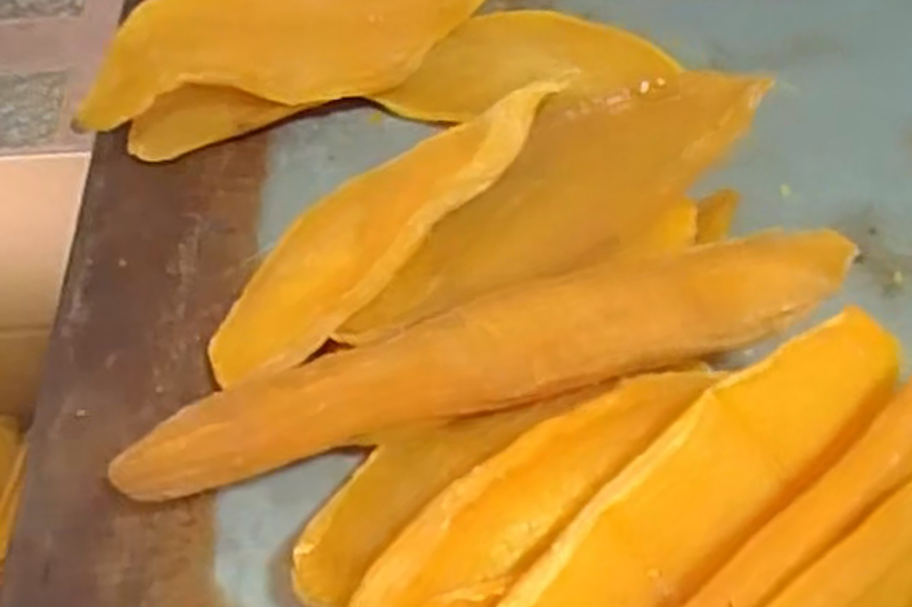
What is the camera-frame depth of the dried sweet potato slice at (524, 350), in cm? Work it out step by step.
Edge pixels: (115, 457), (850, 257)
Actual size parallel to the image plane ≈ 19.1 cm
Apparent size = √((850 - 115)² + (457 - 257)²) = 762 px
Focal length ≈ 1000 px
Depth = focal length · actual size / apparent size = 1000 · 19.1 / 762 = 25.1 cm
